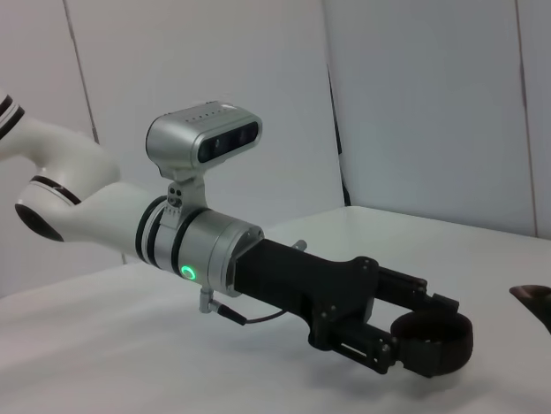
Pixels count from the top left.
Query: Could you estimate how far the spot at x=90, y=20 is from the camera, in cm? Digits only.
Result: 76.4
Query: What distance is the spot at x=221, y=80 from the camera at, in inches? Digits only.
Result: 33.6
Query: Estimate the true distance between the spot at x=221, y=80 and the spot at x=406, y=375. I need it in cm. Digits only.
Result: 59.6
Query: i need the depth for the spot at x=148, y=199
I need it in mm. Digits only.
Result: 426
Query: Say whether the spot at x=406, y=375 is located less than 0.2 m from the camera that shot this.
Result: no
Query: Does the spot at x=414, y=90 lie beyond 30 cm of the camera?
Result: yes
